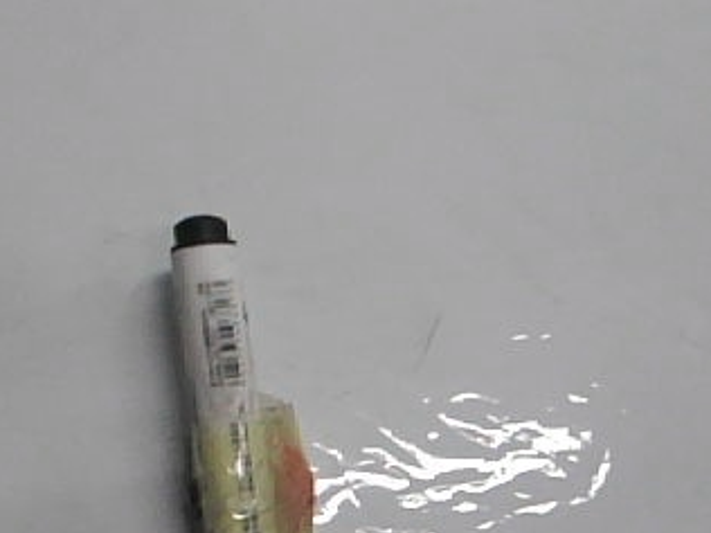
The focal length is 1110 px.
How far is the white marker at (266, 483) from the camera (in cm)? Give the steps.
Physical size ~ 2.9 cm
Edge pixels: (197, 495), (310, 476)
Size in the image = sqrt((310 - 197)**2 + (495 - 476)**2) = 115 px
Depth = focal length * physical size / size in the image = 1110 * 2.9 / 115 = 28.0 cm
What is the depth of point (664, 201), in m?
0.301
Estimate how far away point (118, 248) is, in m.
0.277
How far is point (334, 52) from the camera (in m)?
0.286
